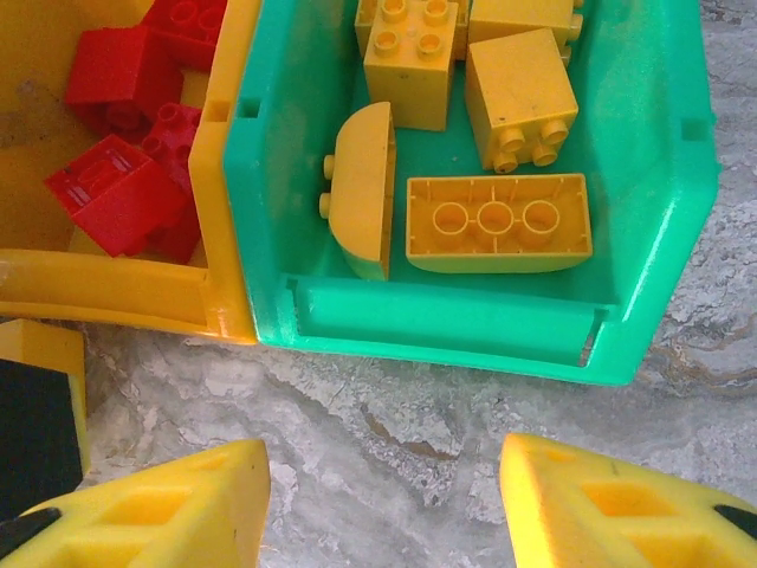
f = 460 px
In this camera frame, is the yellow brick at (408, 56) above or below where the gripper is pointing, i.e. should it move up or down? Return JSON. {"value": "up"}
Lateral shift needed to align the end effector with the red lego at (124, 77)? (in cm) Return JSON. Use signs: + is right. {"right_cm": -10.8}
to point at the yellow lego at (490, 224) how must the gripper move in left right and up down
(in cm) Return JSON. Use signs: + is right and down. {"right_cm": 4.0, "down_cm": -1.9}
